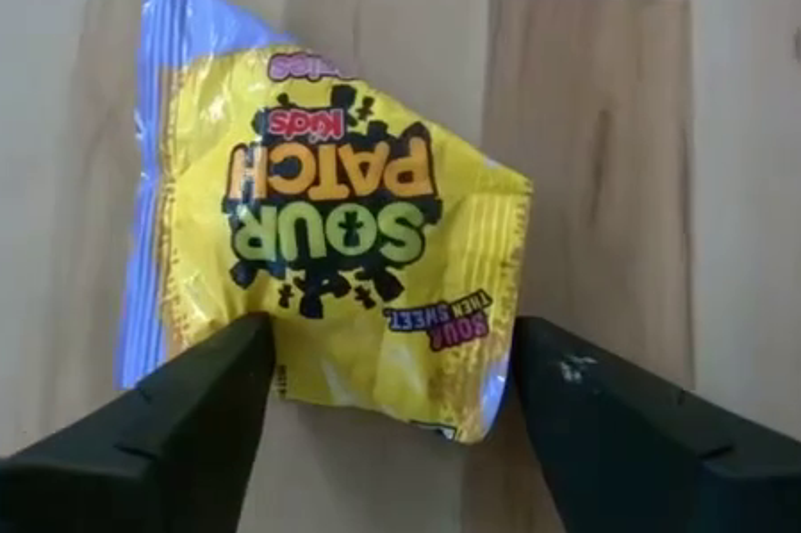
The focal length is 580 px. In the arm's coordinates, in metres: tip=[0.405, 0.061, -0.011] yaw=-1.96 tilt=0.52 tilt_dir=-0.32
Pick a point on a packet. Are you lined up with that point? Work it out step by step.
Packet: pixel (327, 216)
Spot straight below the gripper: (397, 346)
Error right in the image ~ -0.012 m
Error up in the image ~ 0.020 m
Image right, in the arm's axes = (cos(yaw), sin(yaw)) = (cos(-1.96), sin(-1.96)) = (-0.379, -0.925)
Image up, in the arm's axes = (-sin(yaw), cos(yaw)) = (0.925, -0.379)
Move = error right * image right + error up * image up = -0.012 * (-0.379, -0.925) + 0.020 * (0.925, -0.379) = (0.023, 0.004) m
New position = tip + move = (0.405, 0.061) + (0.023, 0.004) = (0.428, 0.065) m
Distance to move = sqrt(0.023**2 + 0.004**2) = 0.023 m
Lined up (within 0.02 m)? 0.023 >= 0.02, so no
